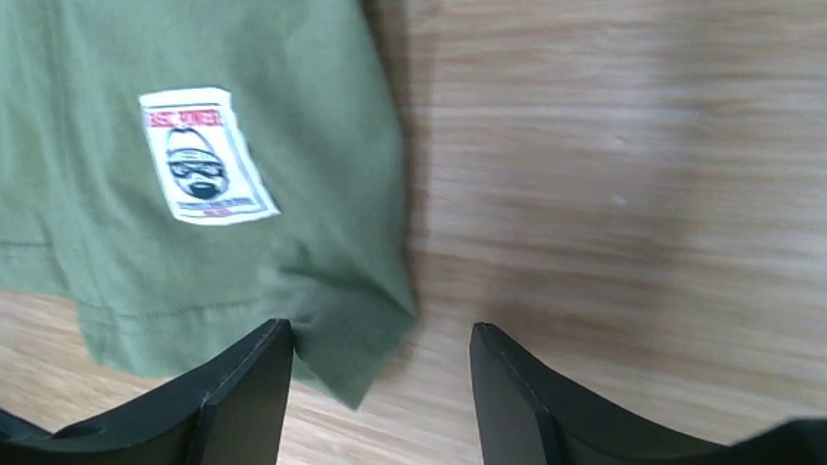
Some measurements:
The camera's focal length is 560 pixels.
Is the white sewn label inside the sphere of radius 10 centimetres centered on the gripper fingertips?
=> Yes.
From the viewpoint of the camera, is the white sewn label to the right or left of the green cloth @ (63, 25)?
=> Right.
Quick one: in the image, is the white sewn label down or up from the green cloth @ (63, 25)?
=> Down.
